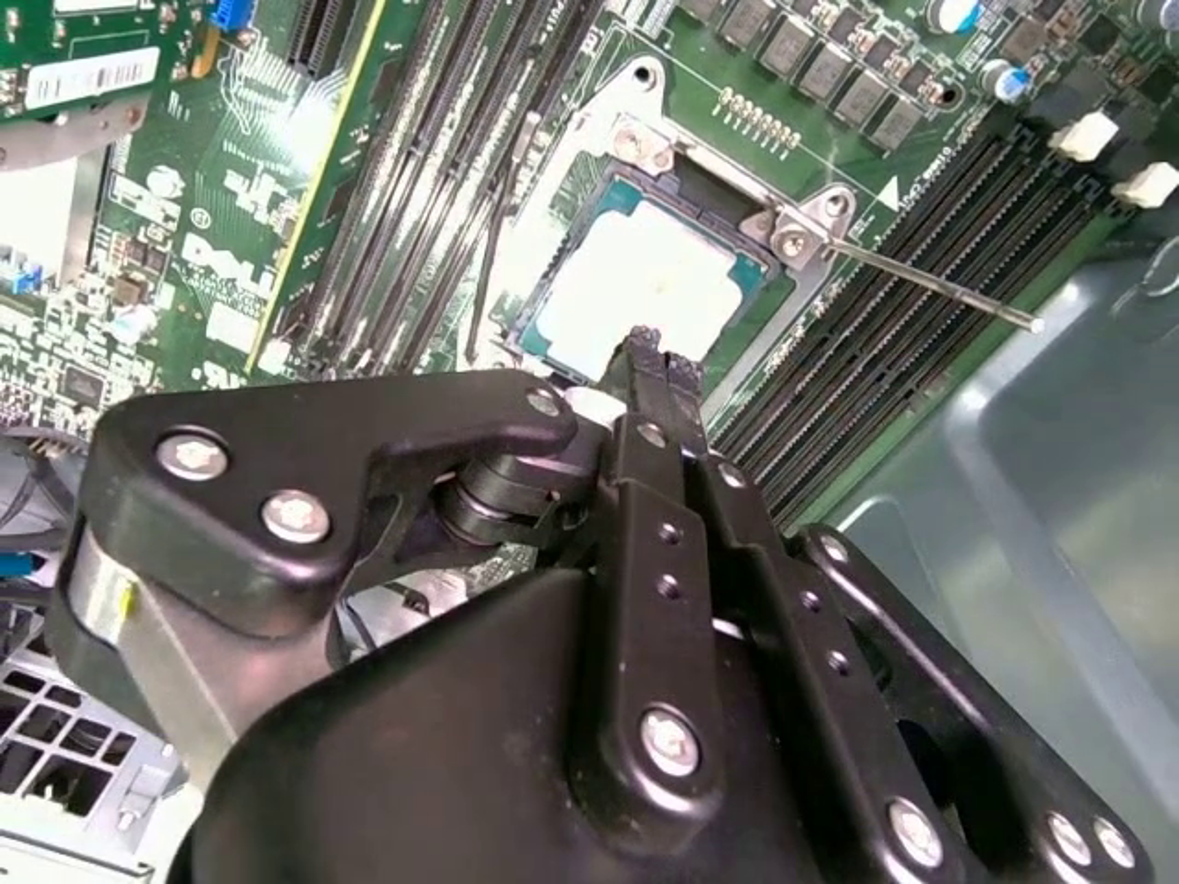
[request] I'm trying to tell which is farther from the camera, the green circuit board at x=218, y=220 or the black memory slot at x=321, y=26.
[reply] The green circuit board.
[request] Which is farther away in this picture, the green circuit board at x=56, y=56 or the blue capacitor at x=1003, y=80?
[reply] The blue capacitor.
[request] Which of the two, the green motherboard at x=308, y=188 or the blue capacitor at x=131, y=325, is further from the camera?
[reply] The blue capacitor.
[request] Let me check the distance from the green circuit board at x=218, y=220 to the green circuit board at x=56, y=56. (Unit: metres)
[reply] About 0.074 m.
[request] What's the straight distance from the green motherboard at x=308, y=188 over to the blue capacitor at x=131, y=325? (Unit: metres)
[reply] About 0.094 m.
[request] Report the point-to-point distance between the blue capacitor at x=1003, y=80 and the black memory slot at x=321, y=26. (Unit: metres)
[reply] About 0.147 m.
